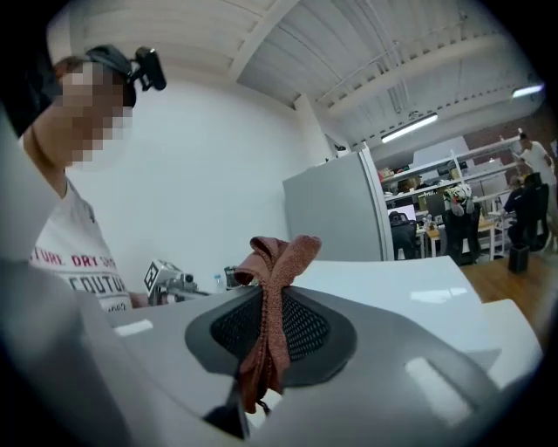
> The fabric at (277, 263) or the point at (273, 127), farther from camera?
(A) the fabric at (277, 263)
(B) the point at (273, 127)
B
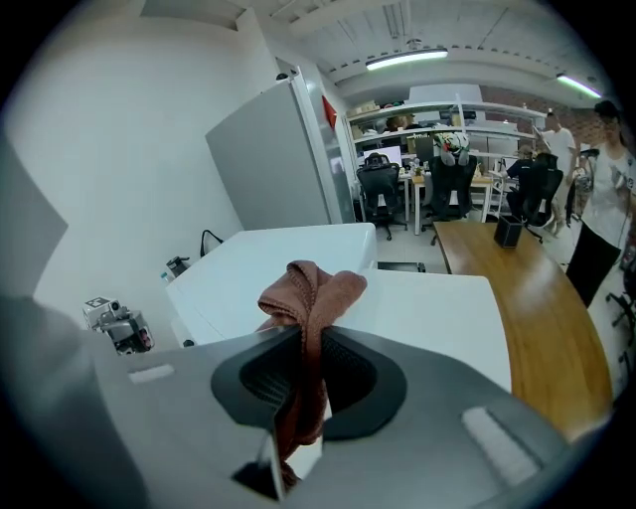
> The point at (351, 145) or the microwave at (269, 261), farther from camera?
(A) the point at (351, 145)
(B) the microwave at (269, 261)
A
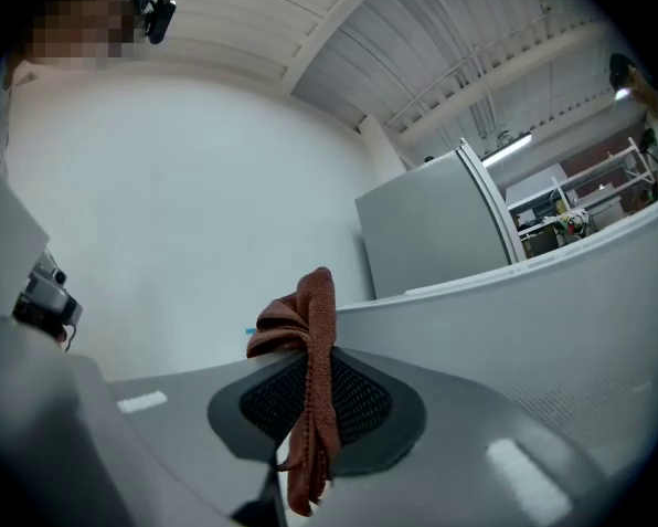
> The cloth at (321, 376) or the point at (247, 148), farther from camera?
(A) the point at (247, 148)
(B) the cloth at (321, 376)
A
